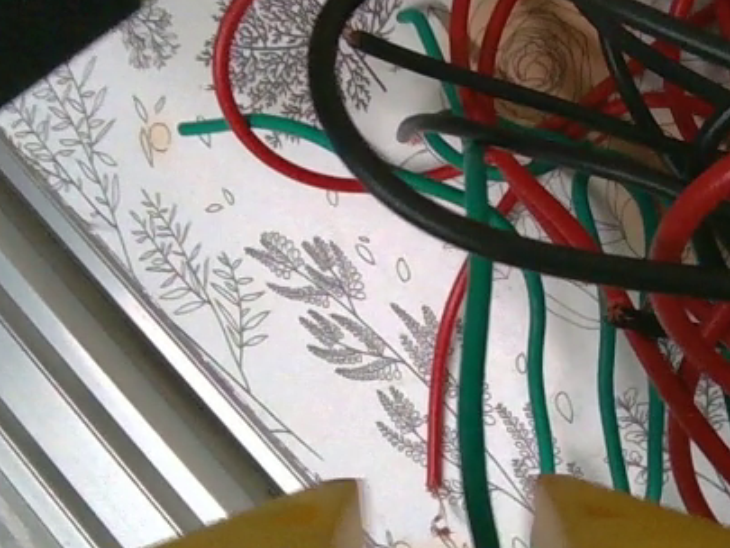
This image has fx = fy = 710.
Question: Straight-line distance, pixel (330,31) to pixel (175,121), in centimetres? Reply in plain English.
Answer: Measured point to point, pixel (330,31) and pixel (175,121) are 11.3 centimetres apart.

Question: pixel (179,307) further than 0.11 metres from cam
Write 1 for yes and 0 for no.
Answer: 1

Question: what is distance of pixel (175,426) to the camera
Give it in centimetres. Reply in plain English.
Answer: Looking through the camera, pixel (175,426) is about 20.5 centimetres away.

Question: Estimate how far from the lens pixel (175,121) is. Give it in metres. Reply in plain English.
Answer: In camera coordinates, pixel (175,121) has a depth of 0.187 metres.

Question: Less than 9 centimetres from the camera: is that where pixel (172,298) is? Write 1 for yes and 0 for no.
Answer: 0

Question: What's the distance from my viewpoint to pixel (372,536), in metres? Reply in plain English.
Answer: The camera sees pixel (372,536) at a depth of 0.181 metres.

